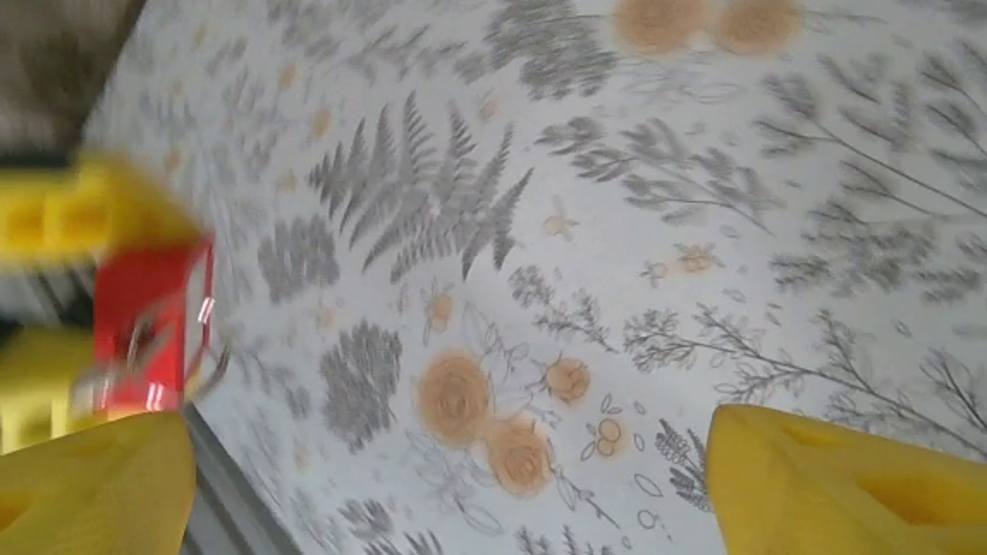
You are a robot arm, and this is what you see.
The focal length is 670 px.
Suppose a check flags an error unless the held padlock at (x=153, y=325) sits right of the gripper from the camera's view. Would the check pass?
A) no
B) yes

A

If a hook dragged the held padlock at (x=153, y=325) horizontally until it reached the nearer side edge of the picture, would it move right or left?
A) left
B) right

A

